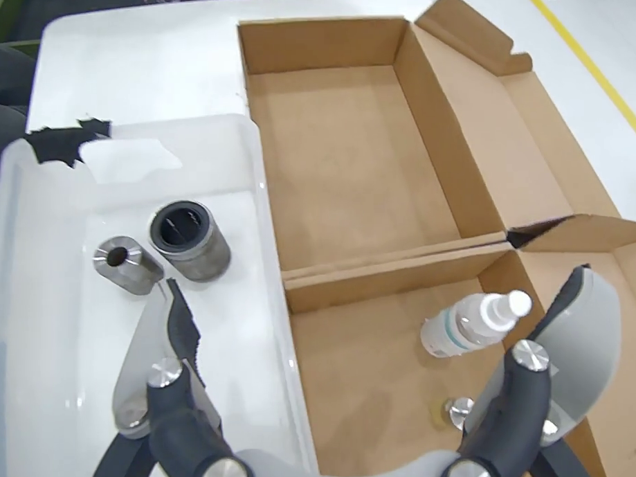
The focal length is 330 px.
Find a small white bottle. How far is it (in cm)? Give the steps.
Location: (474, 324)
Edge pixels: (467, 295), (485, 347)
Apparent size = √((485 - 467)² + (347 - 295)²) = 55 px
Actual size ≈ 4.0 cm
Distance from the camera = focal length × actual size / apparent size = 330 × 4.0 / 55 = 24.0 cm
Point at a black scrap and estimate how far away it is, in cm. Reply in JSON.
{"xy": [64, 141], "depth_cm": 25.8}
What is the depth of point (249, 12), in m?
0.48
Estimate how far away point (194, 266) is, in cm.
28.6
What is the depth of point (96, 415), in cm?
27.1
